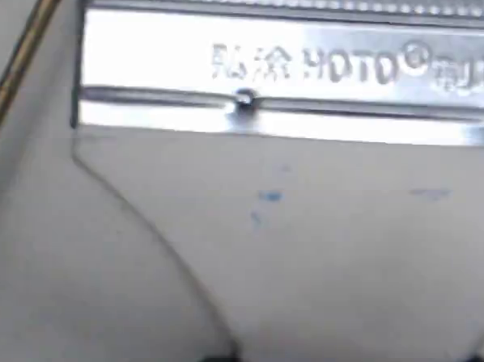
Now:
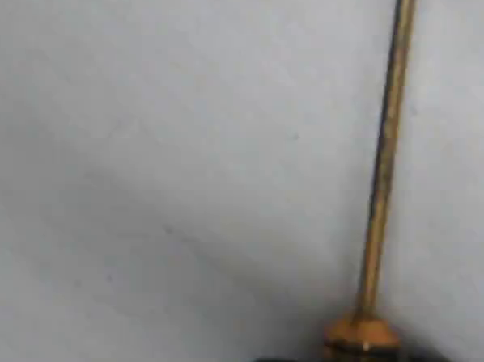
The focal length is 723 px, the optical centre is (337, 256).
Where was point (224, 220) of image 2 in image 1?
out of view
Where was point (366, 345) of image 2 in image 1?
moved
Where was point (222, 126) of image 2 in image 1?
out of view
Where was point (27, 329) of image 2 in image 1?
out of view
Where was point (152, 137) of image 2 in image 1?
out of view
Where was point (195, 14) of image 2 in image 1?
out of view
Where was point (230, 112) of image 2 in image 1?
out of view
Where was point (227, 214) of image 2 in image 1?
out of view
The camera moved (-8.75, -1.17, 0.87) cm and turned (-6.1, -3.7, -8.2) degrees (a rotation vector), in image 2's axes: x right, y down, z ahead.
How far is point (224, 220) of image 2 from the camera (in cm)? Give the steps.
Same point in image 1: out of view, so can't triangulate
Depth by eye ≈ 11.6 cm
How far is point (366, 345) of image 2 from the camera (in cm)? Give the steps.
Same point in image 1: it moved, so can't triangulate
Depth by eye ≈ 10.8 cm
